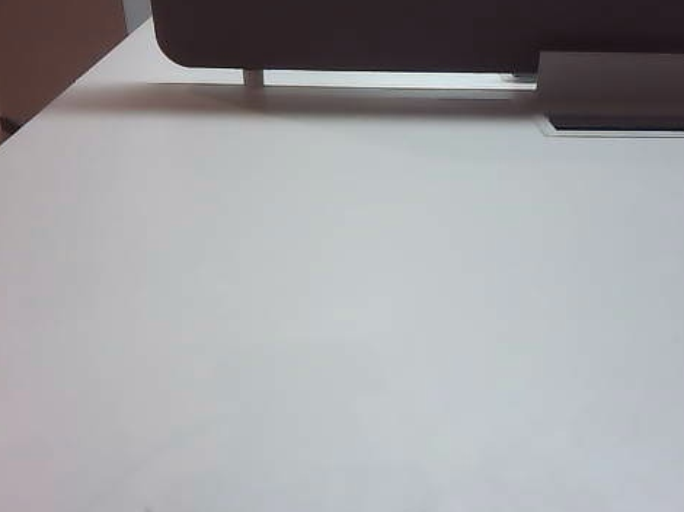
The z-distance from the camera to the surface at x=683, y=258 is 443 mm.
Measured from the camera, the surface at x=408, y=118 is 691 mm away.
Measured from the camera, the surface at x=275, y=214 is 499 mm away.
